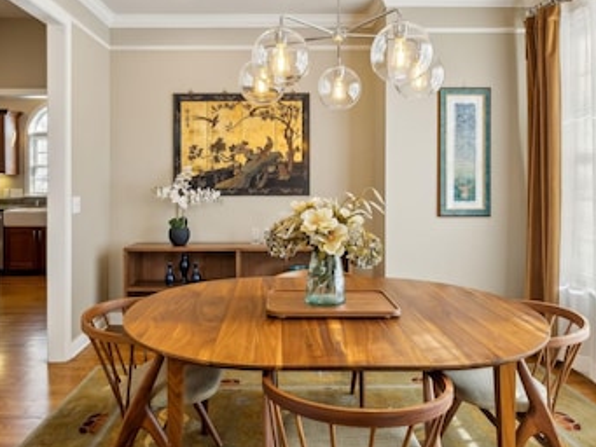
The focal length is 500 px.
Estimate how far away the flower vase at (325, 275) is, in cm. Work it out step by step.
Endpoints: (325, 252), (325, 306)
Real size: about 22.0 cm
Size in the image = 306 - 252 = 54 px
Depth = focal length * real size / size in the image = 500 * 22.0 / 54 = 203.7 cm
